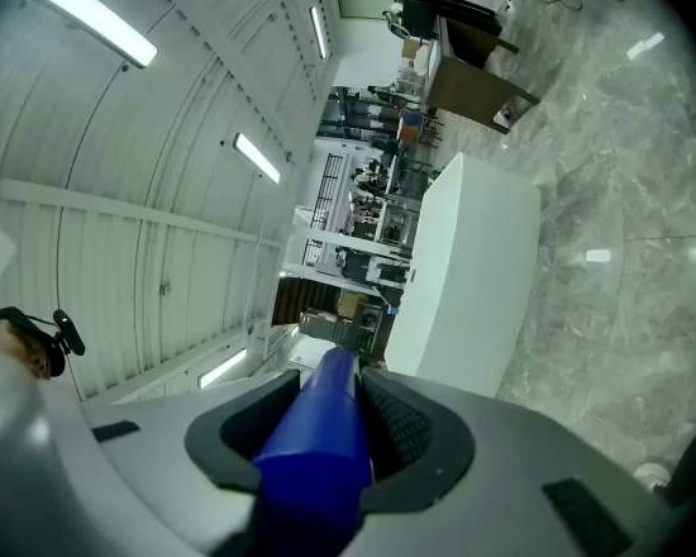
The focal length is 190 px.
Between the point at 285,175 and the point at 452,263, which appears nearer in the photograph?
the point at 452,263

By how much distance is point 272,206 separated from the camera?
11.108 feet

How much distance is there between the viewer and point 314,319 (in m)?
4.183

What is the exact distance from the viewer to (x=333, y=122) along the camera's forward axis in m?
4.405

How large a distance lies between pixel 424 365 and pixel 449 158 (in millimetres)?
2965

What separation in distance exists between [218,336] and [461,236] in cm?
334.6

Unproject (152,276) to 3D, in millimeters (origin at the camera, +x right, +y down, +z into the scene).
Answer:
(-1936, -13, 1355)

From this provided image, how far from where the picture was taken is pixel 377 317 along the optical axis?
366.6cm

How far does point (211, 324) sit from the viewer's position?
2436mm

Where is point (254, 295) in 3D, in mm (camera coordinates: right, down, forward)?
(-1858, 349, 3553)

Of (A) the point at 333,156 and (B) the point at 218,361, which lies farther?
(A) the point at 333,156

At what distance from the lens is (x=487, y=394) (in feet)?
2.939

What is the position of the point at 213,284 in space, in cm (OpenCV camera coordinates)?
(-188.2, 8.5, 230.4)

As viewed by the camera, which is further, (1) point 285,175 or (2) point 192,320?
(1) point 285,175

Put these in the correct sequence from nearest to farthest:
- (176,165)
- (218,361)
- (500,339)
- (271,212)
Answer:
(500,339) < (176,165) < (218,361) < (271,212)

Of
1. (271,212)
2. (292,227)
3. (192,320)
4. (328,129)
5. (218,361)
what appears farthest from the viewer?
(328,129)

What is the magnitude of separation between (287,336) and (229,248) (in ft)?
9.468

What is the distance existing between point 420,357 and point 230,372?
367.7 cm

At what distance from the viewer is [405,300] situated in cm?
151.3

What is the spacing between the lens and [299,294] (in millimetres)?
4394

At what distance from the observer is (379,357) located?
143.11 inches

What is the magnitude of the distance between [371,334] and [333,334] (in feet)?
2.897

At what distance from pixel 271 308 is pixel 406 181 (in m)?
3.979
